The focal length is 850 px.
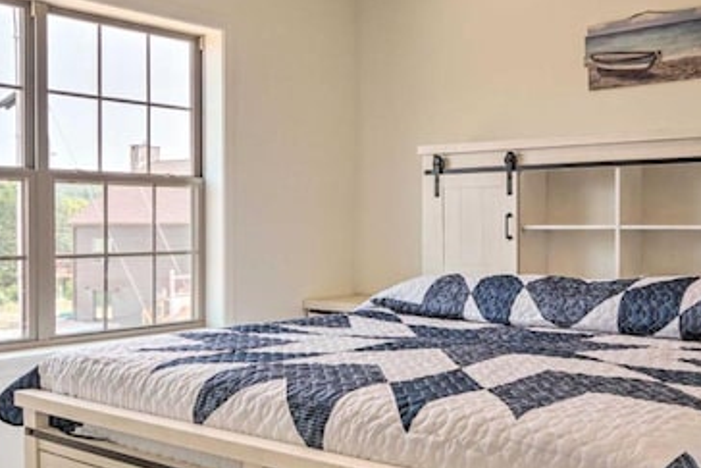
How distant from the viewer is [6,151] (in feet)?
10.9

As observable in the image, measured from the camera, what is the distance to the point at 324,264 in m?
4.51

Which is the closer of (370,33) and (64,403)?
(64,403)

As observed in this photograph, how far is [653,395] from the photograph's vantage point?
5.85 feet

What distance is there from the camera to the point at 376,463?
1714 millimetres

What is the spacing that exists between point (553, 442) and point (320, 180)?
121 inches

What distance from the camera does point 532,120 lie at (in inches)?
157

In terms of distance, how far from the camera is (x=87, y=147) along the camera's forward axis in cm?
359

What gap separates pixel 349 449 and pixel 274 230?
2538 mm

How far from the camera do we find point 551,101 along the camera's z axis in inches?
155

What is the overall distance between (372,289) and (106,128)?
1.67 meters

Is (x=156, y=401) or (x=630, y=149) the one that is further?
(x=630, y=149)

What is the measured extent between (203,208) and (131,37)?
83cm

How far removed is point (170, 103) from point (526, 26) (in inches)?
66.9

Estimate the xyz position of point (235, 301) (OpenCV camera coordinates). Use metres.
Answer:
(-0.54, 0.32, 4.02)

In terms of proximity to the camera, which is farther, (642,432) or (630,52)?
(630,52)

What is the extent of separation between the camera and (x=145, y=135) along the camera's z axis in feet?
12.6

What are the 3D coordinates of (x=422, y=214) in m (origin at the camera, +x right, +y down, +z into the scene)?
(0.35, -0.09, 4.14)

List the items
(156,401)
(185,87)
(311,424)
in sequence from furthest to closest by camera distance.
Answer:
(185,87) > (156,401) > (311,424)

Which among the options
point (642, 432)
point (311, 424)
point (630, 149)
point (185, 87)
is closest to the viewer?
point (642, 432)

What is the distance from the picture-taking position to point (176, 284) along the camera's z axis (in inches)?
155

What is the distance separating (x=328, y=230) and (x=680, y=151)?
6.29 ft

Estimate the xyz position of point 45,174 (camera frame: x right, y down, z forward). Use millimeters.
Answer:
(-1208, -236, 3408)
